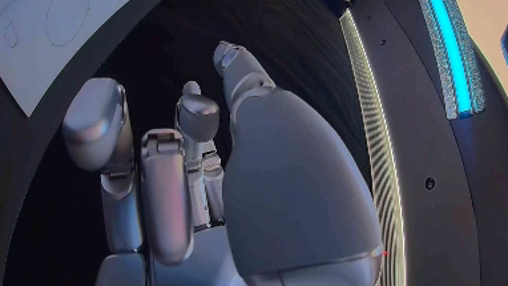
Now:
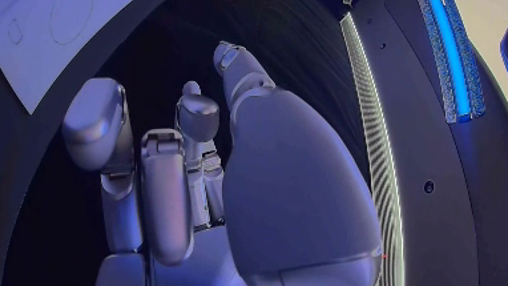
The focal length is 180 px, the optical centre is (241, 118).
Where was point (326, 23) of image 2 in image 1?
[325, 20]
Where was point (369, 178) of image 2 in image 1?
[369, 177]
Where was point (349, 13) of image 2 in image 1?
[348, 10]
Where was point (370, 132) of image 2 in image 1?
[370, 128]
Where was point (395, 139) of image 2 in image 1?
[396, 136]
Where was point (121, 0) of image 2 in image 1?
[118, 0]
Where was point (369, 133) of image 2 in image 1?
[369, 129]
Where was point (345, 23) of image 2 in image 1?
[344, 20]
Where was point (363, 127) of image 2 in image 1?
[363, 122]
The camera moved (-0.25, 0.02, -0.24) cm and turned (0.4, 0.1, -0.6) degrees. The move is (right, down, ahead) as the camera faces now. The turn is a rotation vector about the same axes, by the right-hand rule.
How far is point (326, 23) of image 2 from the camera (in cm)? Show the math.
Same point in image 1: (325, 20)
Lens distortion: too large to triangulate
Depth ~ 197.7 cm
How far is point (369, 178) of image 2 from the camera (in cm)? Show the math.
Same point in image 1: (369, 177)
Lens distortion: too large to triangulate
Depth ~ 119.7 cm
